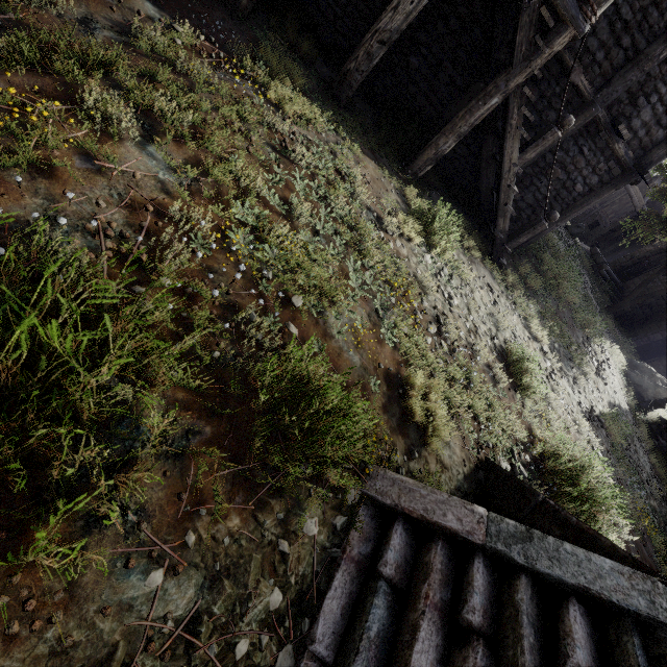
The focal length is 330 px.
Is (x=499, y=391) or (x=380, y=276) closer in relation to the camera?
(x=380, y=276)

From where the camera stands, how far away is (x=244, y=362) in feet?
9.37

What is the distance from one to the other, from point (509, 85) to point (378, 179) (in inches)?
122

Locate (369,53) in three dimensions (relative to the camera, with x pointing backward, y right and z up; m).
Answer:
(-6.43, 0.69, 5.39)

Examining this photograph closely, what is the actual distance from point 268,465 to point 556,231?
1987cm

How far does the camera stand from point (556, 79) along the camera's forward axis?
814cm

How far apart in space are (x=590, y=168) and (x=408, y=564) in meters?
11.5

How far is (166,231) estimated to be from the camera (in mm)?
2926

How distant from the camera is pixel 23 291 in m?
2.06

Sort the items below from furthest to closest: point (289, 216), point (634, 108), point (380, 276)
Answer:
point (634, 108) > point (380, 276) > point (289, 216)

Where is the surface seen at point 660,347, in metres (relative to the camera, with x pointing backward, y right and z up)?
(-24.42, 23.93, -1.03)

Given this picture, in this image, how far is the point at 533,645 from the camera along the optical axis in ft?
7.25

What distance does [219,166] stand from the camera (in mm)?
3631

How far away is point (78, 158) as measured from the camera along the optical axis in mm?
2697

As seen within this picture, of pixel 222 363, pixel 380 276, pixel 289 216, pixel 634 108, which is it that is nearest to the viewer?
pixel 222 363

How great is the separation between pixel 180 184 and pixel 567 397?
9719mm

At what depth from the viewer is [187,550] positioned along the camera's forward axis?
2.02 meters

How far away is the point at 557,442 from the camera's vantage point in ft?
20.6

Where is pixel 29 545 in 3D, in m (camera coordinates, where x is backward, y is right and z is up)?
(-1.53, -1.40, -0.98)

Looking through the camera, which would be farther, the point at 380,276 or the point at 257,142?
the point at 380,276

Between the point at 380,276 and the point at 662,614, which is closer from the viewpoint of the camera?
the point at 662,614

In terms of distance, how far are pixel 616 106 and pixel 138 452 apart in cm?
1225

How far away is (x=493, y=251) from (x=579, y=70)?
14.5ft
